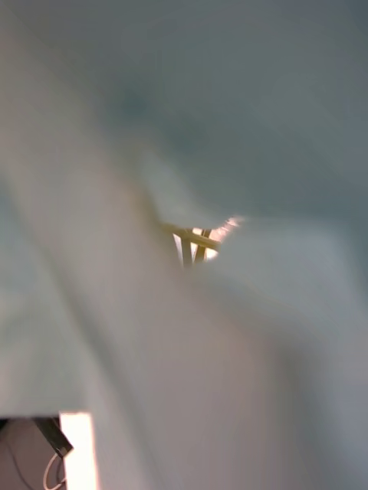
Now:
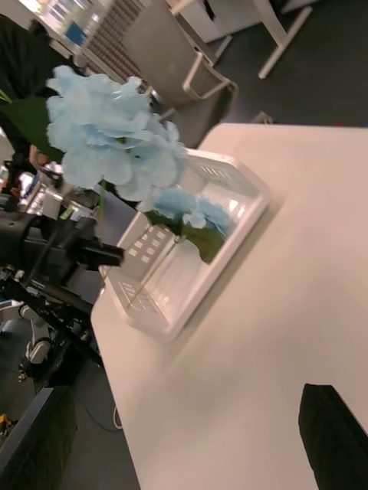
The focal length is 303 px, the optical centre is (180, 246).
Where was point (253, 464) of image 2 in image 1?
out of view
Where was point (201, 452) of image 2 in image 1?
out of view
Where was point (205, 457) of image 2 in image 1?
out of view
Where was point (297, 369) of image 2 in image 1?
out of view
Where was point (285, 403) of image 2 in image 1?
out of view
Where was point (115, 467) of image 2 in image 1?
out of view
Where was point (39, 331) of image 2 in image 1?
out of view
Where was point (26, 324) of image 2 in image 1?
out of view
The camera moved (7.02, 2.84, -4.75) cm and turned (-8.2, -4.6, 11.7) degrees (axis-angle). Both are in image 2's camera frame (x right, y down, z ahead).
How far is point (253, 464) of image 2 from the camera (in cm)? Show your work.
In image 1: out of view, so can't triangulate
Estimated depth: about 39.5 cm
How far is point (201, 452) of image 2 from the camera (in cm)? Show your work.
In image 1: out of view, so can't triangulate
Estimated depth: about 46.0 cm
